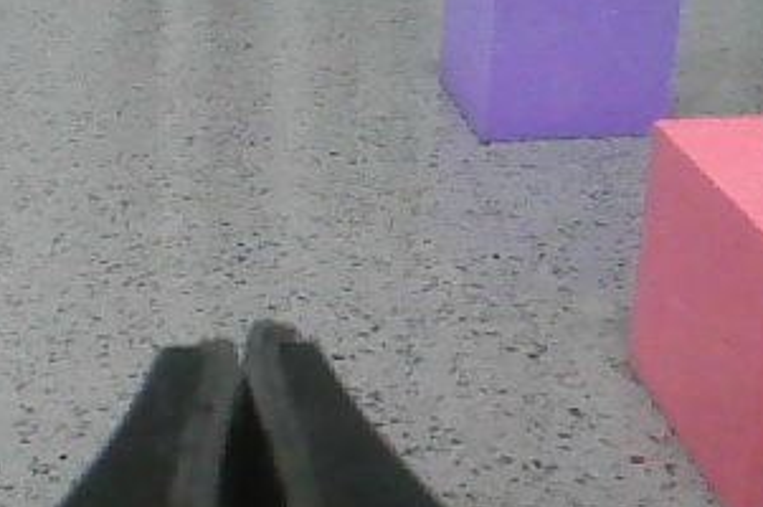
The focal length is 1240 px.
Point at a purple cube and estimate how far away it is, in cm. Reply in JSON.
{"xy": [564, 3], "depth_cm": 38.5}
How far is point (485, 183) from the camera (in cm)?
37.3
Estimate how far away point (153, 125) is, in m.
0.420
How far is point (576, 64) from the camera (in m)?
0.394
